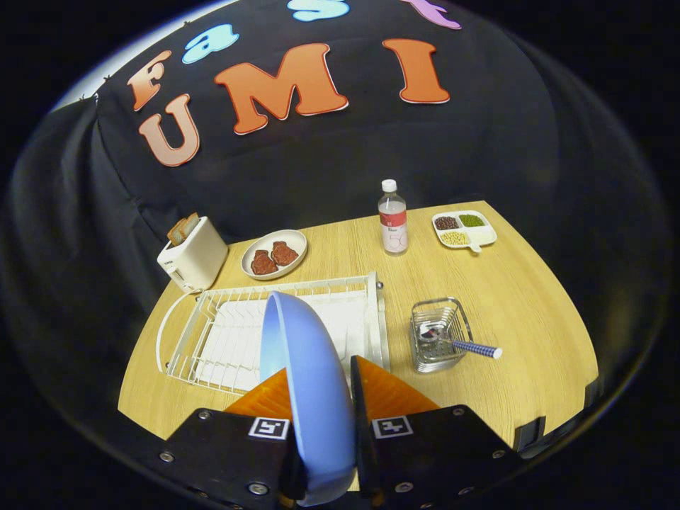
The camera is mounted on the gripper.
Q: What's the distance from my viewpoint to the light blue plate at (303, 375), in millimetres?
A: 91 millimetres
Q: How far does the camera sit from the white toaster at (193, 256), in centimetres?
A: 50.8 centimetres
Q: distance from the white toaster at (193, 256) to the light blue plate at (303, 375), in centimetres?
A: 55.1 centimetres
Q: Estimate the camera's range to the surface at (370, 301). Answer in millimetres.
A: 281 millimetres
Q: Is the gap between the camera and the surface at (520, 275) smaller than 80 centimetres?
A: yes
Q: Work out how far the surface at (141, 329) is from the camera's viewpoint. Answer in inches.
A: 26.3 inches
